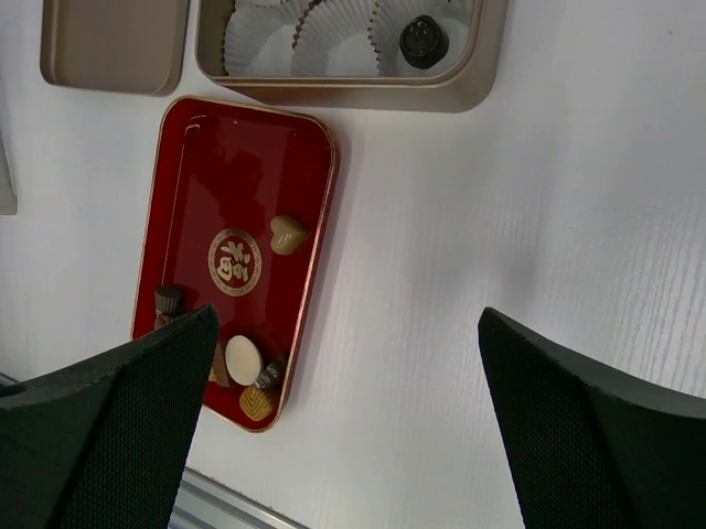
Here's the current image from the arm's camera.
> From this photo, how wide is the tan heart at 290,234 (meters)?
Approximately 0.027 m
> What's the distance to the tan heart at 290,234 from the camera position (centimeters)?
Approximately 31.2 cm
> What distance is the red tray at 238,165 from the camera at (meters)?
Approximately 0.340 m
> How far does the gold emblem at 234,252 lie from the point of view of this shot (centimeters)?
Approximately 34.8 cm
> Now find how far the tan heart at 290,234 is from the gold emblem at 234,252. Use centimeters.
Approximately 6.4 cm
